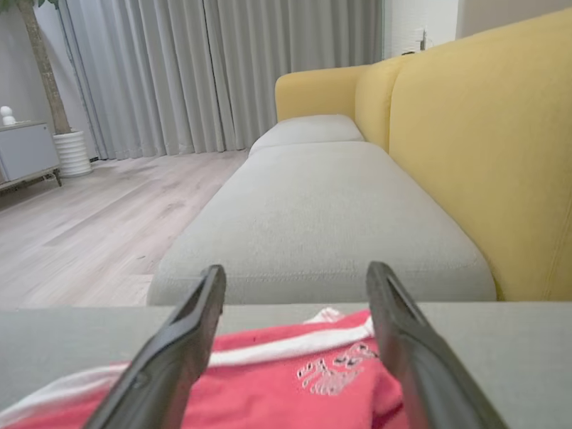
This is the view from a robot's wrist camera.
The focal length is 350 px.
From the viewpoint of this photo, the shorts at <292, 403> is 0.2m away.
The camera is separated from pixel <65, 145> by 3.0m.
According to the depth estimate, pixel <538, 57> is 0.5m from the camera.
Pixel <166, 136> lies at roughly 3.7m from the camera.
